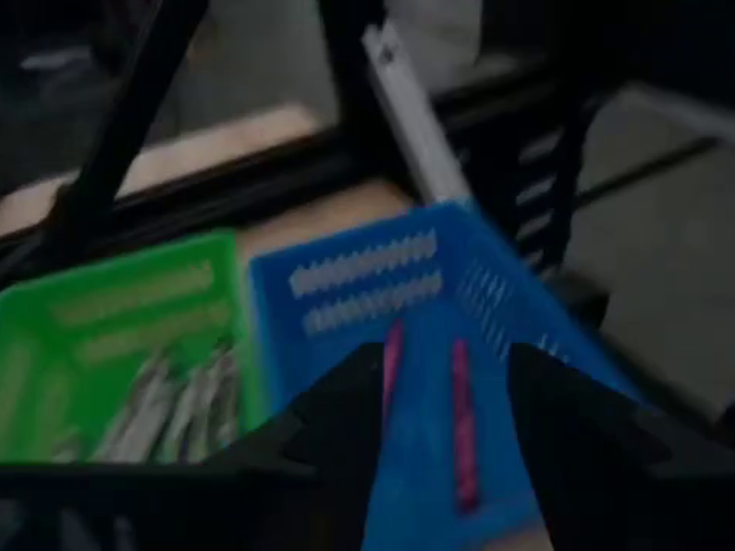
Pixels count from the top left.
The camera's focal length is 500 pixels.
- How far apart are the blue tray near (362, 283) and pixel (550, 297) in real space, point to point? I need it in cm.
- approx. 10.0 centimeters
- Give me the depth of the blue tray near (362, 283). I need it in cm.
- approx. 25.7 centimeters
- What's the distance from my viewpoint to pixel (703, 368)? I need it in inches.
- approx. 44.8 inches
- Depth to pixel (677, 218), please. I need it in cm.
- approx. 155.4 centimeters
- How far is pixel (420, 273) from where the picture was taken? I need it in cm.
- approx. 26.3 centimeters
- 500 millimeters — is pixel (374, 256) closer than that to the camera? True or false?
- true
